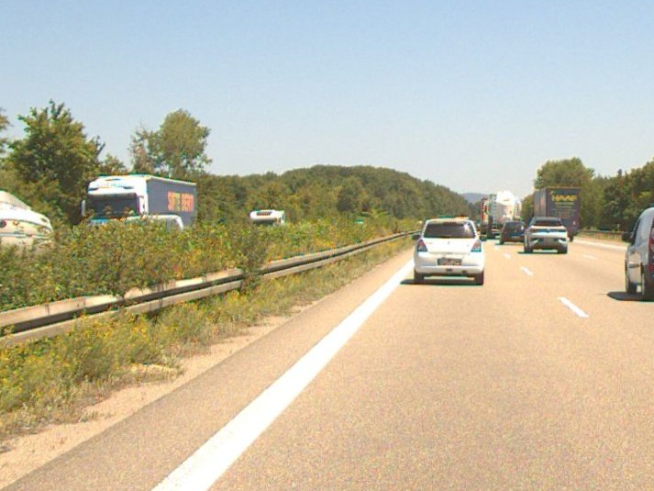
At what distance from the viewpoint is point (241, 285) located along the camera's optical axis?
23.5 m

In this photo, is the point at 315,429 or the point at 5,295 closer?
the point at 315,429

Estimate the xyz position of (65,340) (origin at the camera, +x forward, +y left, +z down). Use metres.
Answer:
(13.75, 2.34, 0.82)

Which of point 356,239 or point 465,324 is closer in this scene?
point 465,324

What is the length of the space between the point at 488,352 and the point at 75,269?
197 inches

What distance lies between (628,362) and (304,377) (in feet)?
12.5

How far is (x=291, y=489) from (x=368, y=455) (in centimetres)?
119

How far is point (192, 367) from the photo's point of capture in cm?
1536

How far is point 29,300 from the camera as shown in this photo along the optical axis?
13.5m

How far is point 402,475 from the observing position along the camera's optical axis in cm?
900

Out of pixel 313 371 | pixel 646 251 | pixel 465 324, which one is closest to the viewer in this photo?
pixel 313 371

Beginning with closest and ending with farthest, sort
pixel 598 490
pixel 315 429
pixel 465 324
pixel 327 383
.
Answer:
pixel 598 490, pixel 315 429, pixel 327 383, pixel 465 324

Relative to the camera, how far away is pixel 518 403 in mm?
12409

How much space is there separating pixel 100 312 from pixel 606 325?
895 centimetres

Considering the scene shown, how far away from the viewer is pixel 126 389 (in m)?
13.7

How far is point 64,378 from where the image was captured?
502 inches

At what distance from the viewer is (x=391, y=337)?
19298 mm

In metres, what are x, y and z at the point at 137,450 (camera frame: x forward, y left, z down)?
(9.96, 1.23, 1.28)

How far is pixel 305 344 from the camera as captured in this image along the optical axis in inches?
719

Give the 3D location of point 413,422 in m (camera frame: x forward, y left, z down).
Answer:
(11.29, -0.66, 1.29)

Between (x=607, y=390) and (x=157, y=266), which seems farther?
(x=157, y=266)

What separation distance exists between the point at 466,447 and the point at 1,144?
243 ft

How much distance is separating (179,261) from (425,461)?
9060 mm
